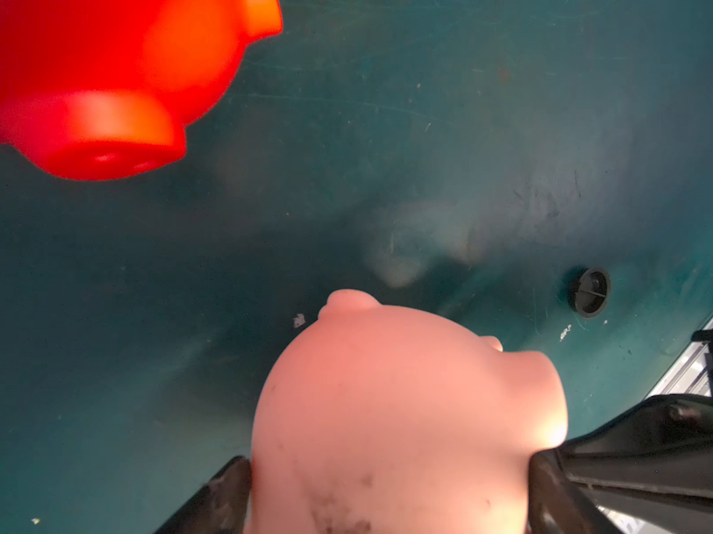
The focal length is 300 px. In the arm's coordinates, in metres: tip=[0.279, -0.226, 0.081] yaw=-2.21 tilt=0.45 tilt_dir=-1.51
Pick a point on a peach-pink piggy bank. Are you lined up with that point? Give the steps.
Peach-pink piggy bank: pixel (403, 423)
Going straight down, the gripper lands at: (386, 445)
Error right in the image ≈ 0.000 m
Error up in the image ≈ 0.015 m
Image right, in the arm's axes = (cos(yaw), sin(yaw)) = (cos(-2.21), sin(-2.21)) = (-0.597, -0.803)
Image up, in the arm's axes = (-sin(yaw), cos(yaw)) = (0.803, -0.597)
Move = error right · image right + error up · image up = 0.000 · (-0.597, -0.803) + 0.015 · (0.803, -0.597) = (0.012, -0.009) m
New position = tip + move = (0.279, -0.226) + (0.012, -0.009) = (0.291, -0.235) m
Distance to move = √(0.012² + (-0.009)²) = 0.015 m
Lined up (within 0.02 m)? 0.015 < 0.02, so yes
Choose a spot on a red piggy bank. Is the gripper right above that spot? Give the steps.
Red piggy bank: pixel (106, 99)
Going straight down, the gripper lands at: (386, 445)
Error right in the image ≈ -0.058 m
Error up in the image ≈ 0.089 m
Image right, in the arm's axes = (cos(yaw), sin(yaw)) = (cos(-2.21), sin(-2.21)) = (-0.597, -0.803)
Image up, in the arm's axes = (-sin(yaw), cos(yaw)) = (0.803, -0.597)
Move = error right · image right + error up · image up = -0.058 · (-0.597, -0.803) + 0.089 · (0.803, -0.597) = (0.106, -0.007) m
New position = tip + move = (0.279, -0.226) + (0.106, -0.007) = (0.385, -0.233) m
Distance to move = √(0.106² + (-0.007)²) = 0.106 m
Lined up (within 0.02 m)? 0.106 ≥ 0.02, so no
